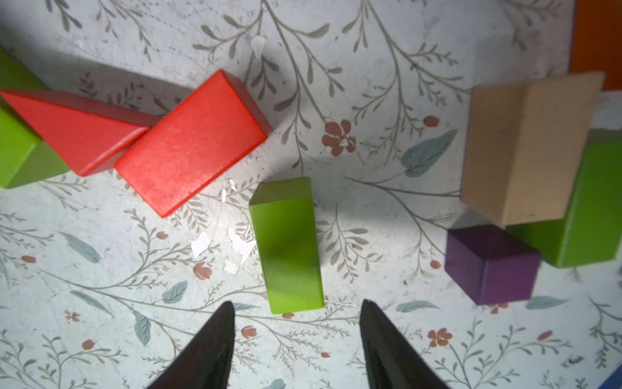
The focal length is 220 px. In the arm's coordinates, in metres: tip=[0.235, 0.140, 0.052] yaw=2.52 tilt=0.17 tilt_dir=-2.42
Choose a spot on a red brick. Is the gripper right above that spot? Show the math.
Red brick: at (192, 141)
Where the gripper would land: (301, 288)
Gap right in the picture ≈ -0.044 m
Gap up in the picture ≈ 0.068 m
Picture right, in the arm's axes = (cos(yaw), sin(yaw)) = (cos(2.52), sin(2.52)) = (-0.813, 0.582)
Picture up, in the arm's axes = (-sin(yaw), cos(yaw)) = (-0.582, -0.813)
Move = gap right × picture right + gap up × picture up = -0.044 × (-0.813, 0.582) + 0.068 × (-0.582, -0.813) = (-0.004, -0.081) m
New position = tip + move = (0.235, 0.140) + (-0.004, -0.081) = (0.231, 0.059) m
Distance to move = √((-0.004)² + (-0.081)²) = 0.081 m
Lined up (within 0.02 m)? 0.081 ≥ 0.02, so no
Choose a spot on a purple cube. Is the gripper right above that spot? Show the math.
Purple cube: at (491, 266)
Where the gripper would land: (301, 288)
Gap right in the picture ≈ 0.097 m
Gap up in the picture ≈ 0.010 m
Picture right, in the arm's axes = (cos(yaw), sin(yaw)) = (cos(2.52), sin(2.52)) = (-0.813, 0.582)
Picture up, in the arm's axes = (-sin(yaw), cos(yaw)) = (-0.582, -0.813)
Move = gap right × picture right + gap up × picture up = 0.097 × (-0.813, 0.582) + 0.010 × (-0.582, -0.813) = (-0.085, 0.048) m
New position = tip + move = (0.235, 0.140) + (-0.085, 0.048) = (0.150, 0.188) m
Distance to move = √((-0.085)² + 0.048²) = 0.098 m
Lined up (within 0.02 m)? 0.098 ≥ 0.02, so no
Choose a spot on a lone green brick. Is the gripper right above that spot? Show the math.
Lone green brick: at (286, 245)
Where the gripper would land: (301, 288)
Gap right in the picture ≈ -0.007 m
Gap up in the picture ≈ 0.023 m
Picture right, in the arm's axes = (cos(yaw), sin(yaw)) = (cos(2.52), sin(2.52)) = (-0.813, 0.582)
Picture up, in the arm's axes = (-sin(yaw), cos(yaw)) = (-0.582, -0.813)
Move = gap right × picture right + gap up × picture up = -0.007 × (-0.813, 0.582) + 0.023 × (-0.582, -0.813) = (-0.008, -0.023) m
New position = tip + move = (0.235, 0.140) + (-0.008, -0.023) = (0.227, 0.117) m
Distance to move = √((-0.008)² + (-0.023)²) = 0.024 m
Lined up (within 0.02 m)? 0.024 ≥ 0.02, so no
